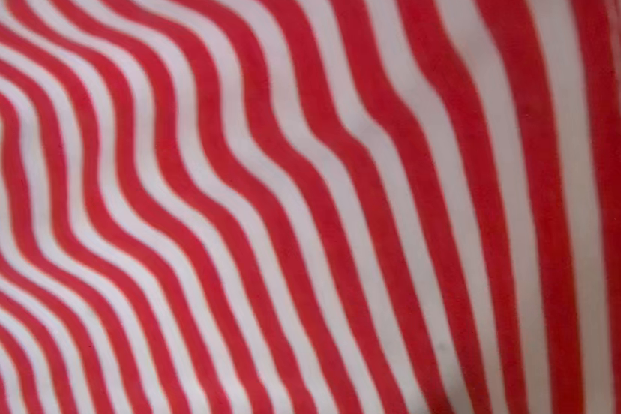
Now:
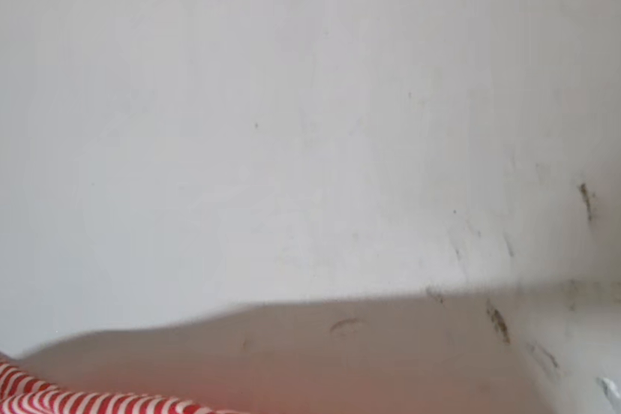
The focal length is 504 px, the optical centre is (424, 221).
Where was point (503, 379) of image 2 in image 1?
out of view
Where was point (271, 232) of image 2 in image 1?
out of view
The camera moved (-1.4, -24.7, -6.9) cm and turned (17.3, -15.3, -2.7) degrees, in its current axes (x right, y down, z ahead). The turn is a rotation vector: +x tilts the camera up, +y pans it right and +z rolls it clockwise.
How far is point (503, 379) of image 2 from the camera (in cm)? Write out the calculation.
Match in image 1: out of view, so can't triangulate
Depth by eye ≈ 13.3 cm
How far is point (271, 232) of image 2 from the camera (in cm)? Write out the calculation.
Match in image 1: out of view, so can't triangulate
Depth by eye ≈ 16.6 cm
